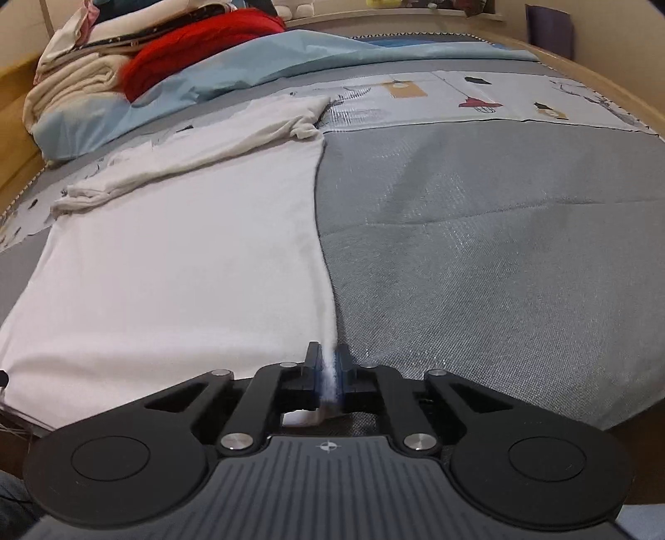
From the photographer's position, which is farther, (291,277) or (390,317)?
(291,277)

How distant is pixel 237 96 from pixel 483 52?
0.723 metres

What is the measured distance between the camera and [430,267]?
201mm

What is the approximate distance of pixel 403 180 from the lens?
10.92 inches

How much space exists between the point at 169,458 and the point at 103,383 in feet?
0.538

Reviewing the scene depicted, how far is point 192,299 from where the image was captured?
199 mm

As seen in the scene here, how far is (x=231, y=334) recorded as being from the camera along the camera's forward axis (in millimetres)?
169

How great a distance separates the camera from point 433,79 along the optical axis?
1.675 feet

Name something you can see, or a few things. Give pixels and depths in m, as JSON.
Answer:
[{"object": "light blue blanket", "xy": [233, 70], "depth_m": 0.712}, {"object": "grey bed cover", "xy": [498, 249], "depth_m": 0.200}]

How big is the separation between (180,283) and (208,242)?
0.178 feet

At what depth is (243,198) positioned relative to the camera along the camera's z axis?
0.301 m

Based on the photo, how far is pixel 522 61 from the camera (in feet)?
2.101

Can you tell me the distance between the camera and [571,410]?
11.6 cm

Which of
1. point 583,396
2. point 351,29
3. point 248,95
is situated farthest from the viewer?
point 351,29

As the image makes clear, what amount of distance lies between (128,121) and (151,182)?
672 mm

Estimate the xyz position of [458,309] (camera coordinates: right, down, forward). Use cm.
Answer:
(7.8, 1.8, 17.5)

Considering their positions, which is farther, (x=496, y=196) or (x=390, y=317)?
(x=496, y=196)

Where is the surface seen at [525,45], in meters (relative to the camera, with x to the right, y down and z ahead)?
(0.679, -0.801, 0.673)
